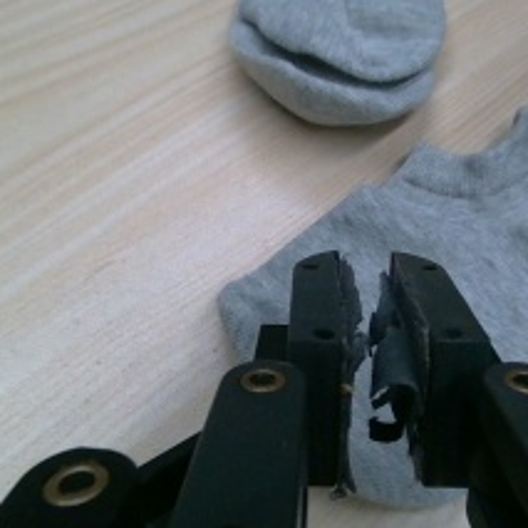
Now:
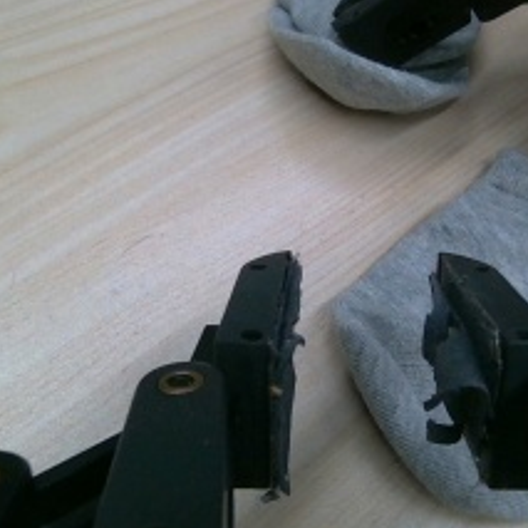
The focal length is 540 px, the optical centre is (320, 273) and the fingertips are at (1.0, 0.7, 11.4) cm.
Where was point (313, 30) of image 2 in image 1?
[282, 39]
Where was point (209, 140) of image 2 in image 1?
[170, 162]
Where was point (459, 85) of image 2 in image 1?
[421, 95]
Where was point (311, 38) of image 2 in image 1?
[268, 60]
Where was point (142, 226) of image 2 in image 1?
[104, 253]
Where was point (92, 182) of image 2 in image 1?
[54, 210]
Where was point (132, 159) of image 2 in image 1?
[93, 185]
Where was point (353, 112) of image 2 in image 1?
[314, 127]
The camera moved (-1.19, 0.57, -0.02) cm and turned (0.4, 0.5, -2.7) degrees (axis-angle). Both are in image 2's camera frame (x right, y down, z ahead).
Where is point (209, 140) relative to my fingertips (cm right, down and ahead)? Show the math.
Same point in image 1: (170, 162)
Lens distortion: small
With the camera's turn undone = (170, 162) rotated by (-0.4, -0.5, 2.7) degrees = (170, 159)
Shift in x = 170 − 209 = -39 px
Pixels from centre = 170 − 320 = -150 px
Depth = (focal length × move right − pixels from centre × move ahead) / shift = (540 × (-1.19) − (-150) × (-0.02)) / (-39) = (-642.6 − 3) / (-39) = -645.6 / (-39) = 16.6 cm
Right of the camera = (x − centre x) × depth / focal length = (209 − 320) × 16.6 / 540 = -3.4 cm
Down from the camera = (y − centre y) × depth / focal length = (140 − 273) × 16.6 / 540 = -4.1 cm
From the fingertips = (right, down, depth) − fingertips = (-3.4, -4.1, 16.6) − (1.0, 0.7, 11.4) = (-4.4, -4.8, 5.2) cm
Would the fingertips close on that exact spot? no
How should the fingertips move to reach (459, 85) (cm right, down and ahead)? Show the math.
Same point in image 1: (421, 95)
Lens distortion: small
With the camera's turn undone = (421, 95) rotated by (-0.4, -0.5, 2.7) degrees = (424, 104)
Shift in x = 424 − 459 = -35 px
Pixels from centre = 424 − 320 = 104 px
Depth = (focal length × move right − pixels from centre × move ahead) / shift = (540 × (-1.19) − 104 × (-0.02)) / (-35) = (-642.6 − (-2.08)) / (-35) = -640.52 / (-35) = 18.3 cm
Right of the camera = (x − centre x) × depth / focal length = (459 − 320) × 18.3 / 540 = 4.7 cm
Down from the camera = (y − centre y) × depth / focal length = (85 − 273) × 18.3 / 540 = -6.4 cm
From the fingertips = (right, down, depth) − fingertips = (4.7, -6.4, 18.3) − (1.0, 0.7, 11.4) = (3.7, -7.1, 6.9) cm
Would the fingertips close on that exact spot? no
